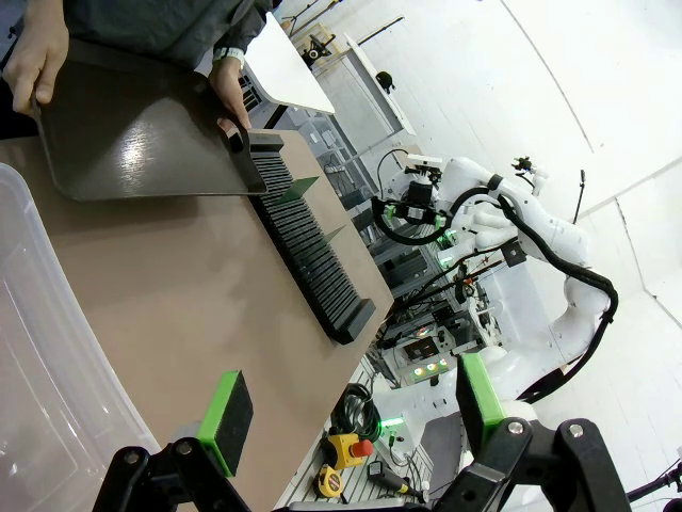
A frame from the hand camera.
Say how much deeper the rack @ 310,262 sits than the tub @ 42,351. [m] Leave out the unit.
0.509
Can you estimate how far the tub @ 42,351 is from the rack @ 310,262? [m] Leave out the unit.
0.568
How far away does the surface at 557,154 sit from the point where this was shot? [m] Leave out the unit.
2.740
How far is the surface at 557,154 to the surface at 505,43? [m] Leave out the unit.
1.008
